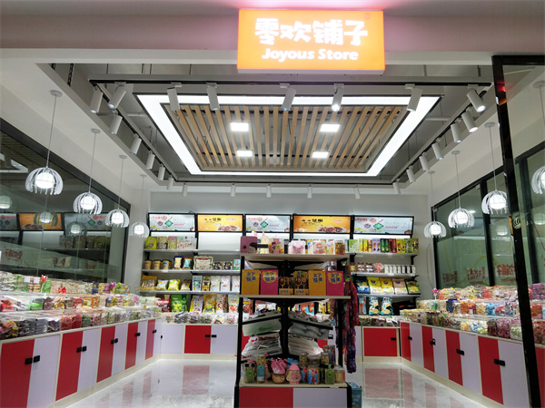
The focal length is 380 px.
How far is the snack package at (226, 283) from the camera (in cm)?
725.4
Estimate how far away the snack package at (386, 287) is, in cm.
675.2
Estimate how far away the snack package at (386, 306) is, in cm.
666.8
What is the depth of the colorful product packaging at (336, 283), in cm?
325.3
